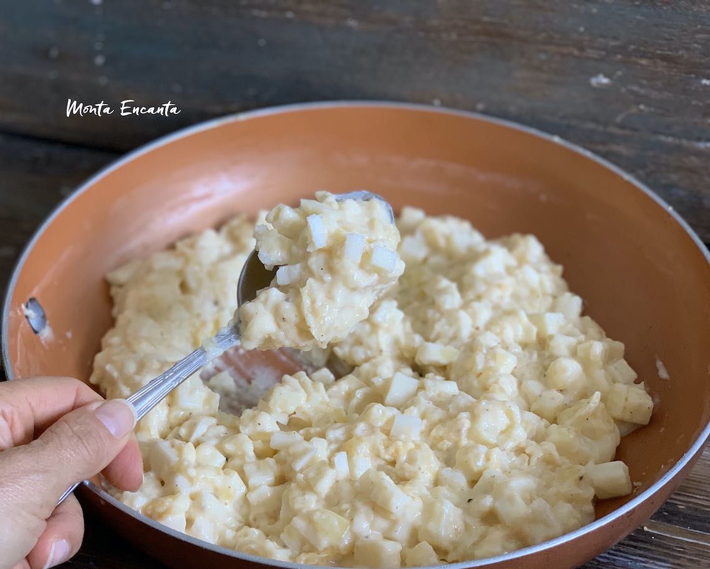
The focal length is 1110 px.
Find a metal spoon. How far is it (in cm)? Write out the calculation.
Location: (222, 338)
Edges: (56, 503), (358, 193)
Apparent size = sqrt((358 - 56)^2 + (503 - 193)^2) = 433 px
Actual size: about 14.5 cm
Depth = focal length * actual size / apparent size = 1110 * 14.5 / 433 = 37.2 cm
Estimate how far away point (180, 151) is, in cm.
47.3
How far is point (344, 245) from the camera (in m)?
0.37
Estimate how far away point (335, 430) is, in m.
0.38
